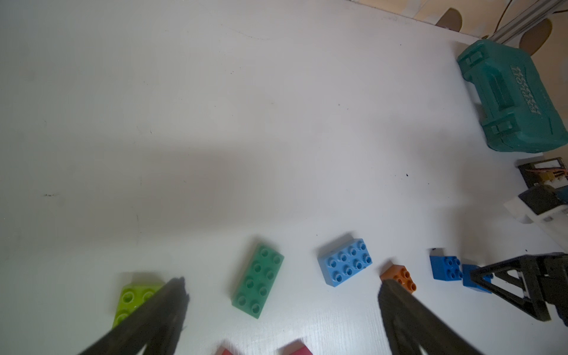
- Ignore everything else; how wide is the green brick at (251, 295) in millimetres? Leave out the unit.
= 32
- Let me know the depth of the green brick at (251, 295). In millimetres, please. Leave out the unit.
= 205
